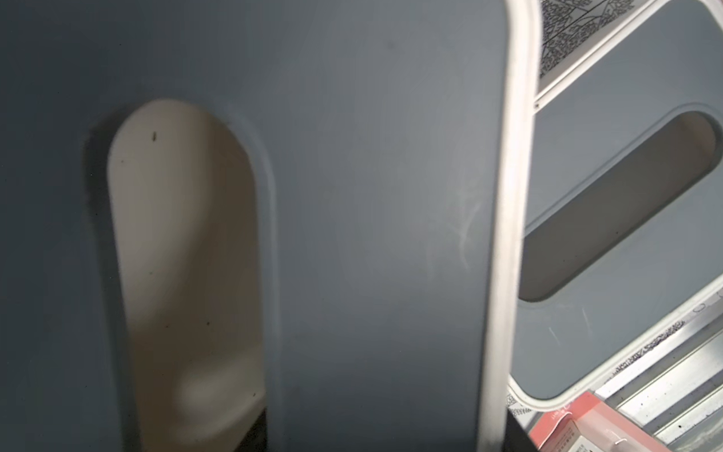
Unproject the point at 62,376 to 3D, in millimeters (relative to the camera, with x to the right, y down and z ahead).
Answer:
(-56, 26, 78)

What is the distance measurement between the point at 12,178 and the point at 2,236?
0.41 inches

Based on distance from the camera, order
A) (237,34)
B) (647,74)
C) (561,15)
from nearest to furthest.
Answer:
(237,34)
(647,74)
(561,15)

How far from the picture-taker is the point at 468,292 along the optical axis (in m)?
0.07

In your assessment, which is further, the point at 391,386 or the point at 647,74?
the point at 647,74

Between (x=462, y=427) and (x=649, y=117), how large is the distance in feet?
0.56

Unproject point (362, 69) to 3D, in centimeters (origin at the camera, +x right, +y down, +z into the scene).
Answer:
(0.0, -2.3, 5.9)

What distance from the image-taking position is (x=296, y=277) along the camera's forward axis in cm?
6.9

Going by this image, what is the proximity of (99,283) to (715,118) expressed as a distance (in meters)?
0.24

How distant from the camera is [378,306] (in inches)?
2.73

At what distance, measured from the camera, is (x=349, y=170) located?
0.06 meters

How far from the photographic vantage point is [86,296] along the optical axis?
0.07 metres

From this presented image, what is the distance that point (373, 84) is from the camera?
2.33 inches

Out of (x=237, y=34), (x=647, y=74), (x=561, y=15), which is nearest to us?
(x=237, y=34)

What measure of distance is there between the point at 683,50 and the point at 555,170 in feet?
0.25

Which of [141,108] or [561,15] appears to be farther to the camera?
[561,15]

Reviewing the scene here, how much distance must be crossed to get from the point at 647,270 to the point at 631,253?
11 millimetres

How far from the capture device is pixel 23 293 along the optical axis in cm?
7.3

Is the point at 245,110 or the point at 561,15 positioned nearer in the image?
the point at 245,110

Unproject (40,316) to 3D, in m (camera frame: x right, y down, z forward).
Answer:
(-0.058, 0.015, 0.074)

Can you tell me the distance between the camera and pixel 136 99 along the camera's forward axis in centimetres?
6.2

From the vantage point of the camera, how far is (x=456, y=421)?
7.5 centimetres

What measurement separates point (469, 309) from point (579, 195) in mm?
141
